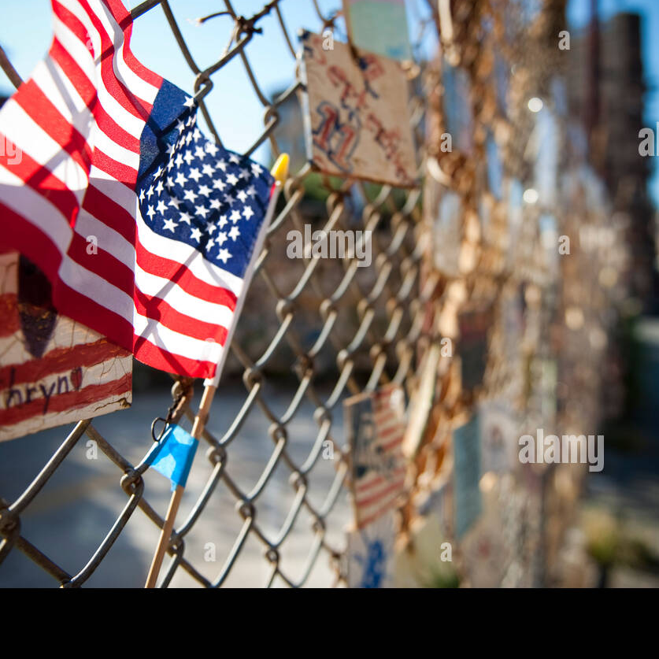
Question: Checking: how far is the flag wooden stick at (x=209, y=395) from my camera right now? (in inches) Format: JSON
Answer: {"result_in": 13.0}

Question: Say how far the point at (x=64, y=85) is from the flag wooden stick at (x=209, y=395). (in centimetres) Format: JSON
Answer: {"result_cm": 16.3}

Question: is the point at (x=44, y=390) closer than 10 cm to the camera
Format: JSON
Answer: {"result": false}

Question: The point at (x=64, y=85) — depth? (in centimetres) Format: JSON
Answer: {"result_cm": 25.9}

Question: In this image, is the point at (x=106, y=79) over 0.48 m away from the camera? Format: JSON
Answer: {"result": false}

